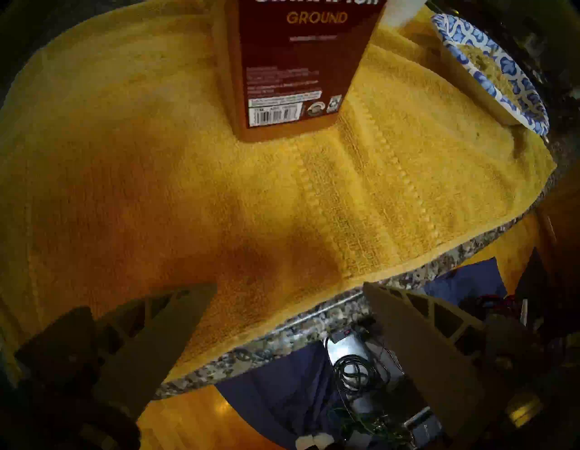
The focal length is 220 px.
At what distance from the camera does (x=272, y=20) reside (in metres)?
0.072

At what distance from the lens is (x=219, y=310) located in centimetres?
11.8

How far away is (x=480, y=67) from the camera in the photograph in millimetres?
193

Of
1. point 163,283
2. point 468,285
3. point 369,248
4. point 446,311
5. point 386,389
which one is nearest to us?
point 446,311

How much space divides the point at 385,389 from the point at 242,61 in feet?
3.491

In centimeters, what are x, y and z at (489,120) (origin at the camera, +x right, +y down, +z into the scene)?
(20.9, -10.9, 18.8)

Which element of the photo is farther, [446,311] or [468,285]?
[468,285]

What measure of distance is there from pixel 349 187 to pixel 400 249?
54 millimetres

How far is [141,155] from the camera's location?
135mm

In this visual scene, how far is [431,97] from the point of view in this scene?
0.611 feet

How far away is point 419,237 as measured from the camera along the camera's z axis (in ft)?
0.480

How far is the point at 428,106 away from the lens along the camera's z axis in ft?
0.604

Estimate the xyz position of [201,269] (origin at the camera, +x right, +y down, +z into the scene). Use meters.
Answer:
(-0.050, 0.025, 0.122)

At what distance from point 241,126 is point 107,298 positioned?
0.420 feet

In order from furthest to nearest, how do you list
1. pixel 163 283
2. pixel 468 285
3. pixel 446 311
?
1. pixel 468 285
2. pixel 163 283
3. pixel 446 311

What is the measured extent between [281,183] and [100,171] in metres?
0.123

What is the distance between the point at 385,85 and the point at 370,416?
1.082 metres

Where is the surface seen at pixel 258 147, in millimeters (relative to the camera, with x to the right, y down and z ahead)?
(-21, -53, 148)

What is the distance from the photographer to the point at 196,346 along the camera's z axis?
0.357 feet

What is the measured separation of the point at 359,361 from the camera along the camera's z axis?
821 mm

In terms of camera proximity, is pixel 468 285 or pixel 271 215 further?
pixel 468 285

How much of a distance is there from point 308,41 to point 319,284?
12.3 centimetres

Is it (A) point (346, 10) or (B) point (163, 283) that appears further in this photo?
(B) point (163, 283)
